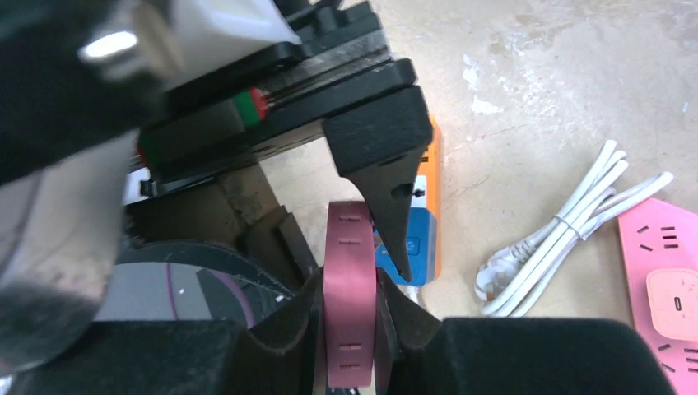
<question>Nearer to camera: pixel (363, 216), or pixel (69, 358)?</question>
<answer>Pixel (69, 358)</answer>
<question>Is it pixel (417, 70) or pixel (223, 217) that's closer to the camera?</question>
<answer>Pixel (223, 217)</answer>
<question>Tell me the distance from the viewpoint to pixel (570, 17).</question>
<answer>0.334 meters</answer>
